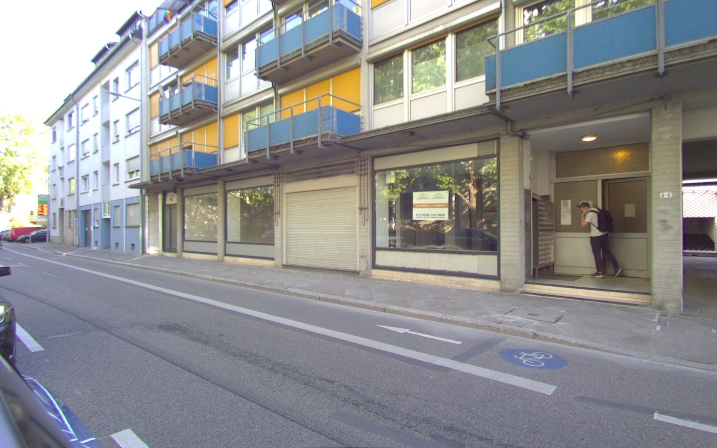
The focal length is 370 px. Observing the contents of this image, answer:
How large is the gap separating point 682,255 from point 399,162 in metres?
5.99

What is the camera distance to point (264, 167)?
13364mm

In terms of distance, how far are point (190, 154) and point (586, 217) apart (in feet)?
45.3

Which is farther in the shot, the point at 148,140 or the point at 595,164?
the point at 148,140

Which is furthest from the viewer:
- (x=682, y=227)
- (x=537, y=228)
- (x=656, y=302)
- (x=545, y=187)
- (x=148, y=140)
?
(x=148, y=140)

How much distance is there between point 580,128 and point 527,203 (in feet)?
5.77

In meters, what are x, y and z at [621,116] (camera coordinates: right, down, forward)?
(4.93, -1.89, 6.83)

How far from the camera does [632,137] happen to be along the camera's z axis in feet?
27.4

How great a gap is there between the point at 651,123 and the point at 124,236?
86.3 feet

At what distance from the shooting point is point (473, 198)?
646 inches

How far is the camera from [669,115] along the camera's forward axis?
6156mm

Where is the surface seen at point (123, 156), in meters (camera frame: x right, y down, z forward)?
(-14.61, -4.07, 23.74)

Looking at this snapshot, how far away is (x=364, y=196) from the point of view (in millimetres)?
10477

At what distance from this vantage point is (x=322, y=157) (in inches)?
459

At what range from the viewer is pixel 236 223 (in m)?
16.2

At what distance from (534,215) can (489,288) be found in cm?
186

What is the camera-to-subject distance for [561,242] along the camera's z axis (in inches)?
372

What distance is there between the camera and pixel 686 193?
604cm

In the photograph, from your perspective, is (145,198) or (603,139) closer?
(603,139)

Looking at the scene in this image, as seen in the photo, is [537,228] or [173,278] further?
[173,278]

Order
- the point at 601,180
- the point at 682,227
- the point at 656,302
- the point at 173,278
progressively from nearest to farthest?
the point at 682,227 → the point at 656,302 → the point at 601,180 → the point at 173,278

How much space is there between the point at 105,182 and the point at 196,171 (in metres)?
17.1

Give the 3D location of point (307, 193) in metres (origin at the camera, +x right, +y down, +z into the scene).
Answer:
(-1.48, -0.94, 12.22)
